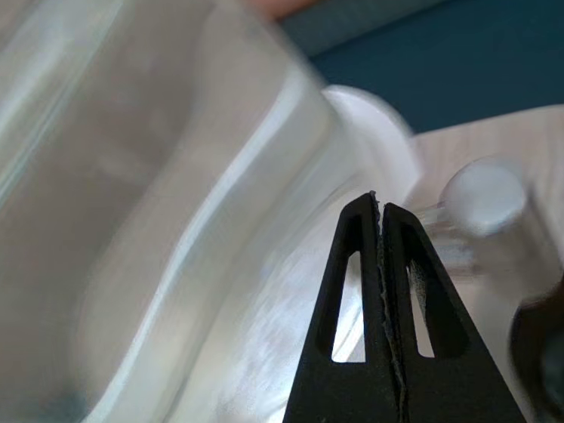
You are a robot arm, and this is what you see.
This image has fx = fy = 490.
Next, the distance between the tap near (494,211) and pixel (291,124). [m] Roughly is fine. 0.08 m.
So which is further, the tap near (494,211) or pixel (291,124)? Pixel (291,124).
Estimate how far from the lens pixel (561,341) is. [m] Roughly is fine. 0.20 m.
